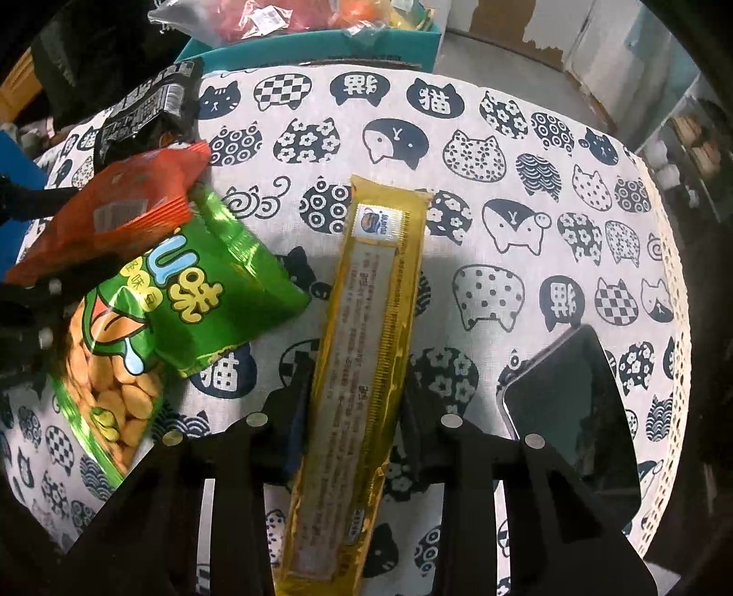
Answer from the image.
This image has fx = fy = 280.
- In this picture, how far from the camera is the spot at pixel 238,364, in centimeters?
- 12.4 centimeters
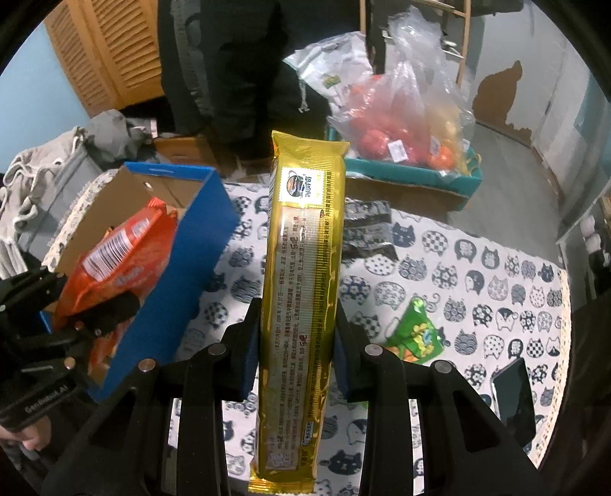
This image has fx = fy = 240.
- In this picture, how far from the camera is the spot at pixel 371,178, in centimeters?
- 44.4 centimeters
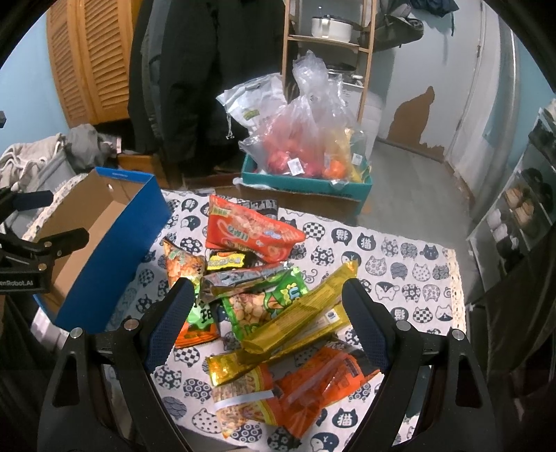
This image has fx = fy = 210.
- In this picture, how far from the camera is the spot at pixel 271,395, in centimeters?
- 18.2 centimeters
